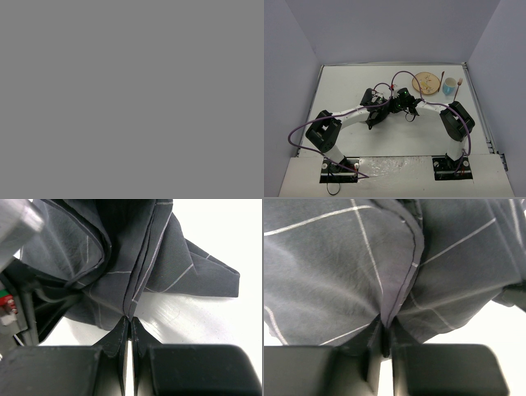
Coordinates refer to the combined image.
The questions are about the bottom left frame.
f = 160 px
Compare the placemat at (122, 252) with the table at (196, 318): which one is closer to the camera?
the placemat
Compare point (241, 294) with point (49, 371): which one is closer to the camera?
point (49, 371)
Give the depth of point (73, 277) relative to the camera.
177 mm
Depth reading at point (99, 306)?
182 mm
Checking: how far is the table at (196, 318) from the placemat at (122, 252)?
102 mm
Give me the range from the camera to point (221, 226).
160 mm
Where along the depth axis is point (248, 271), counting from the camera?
151 mm
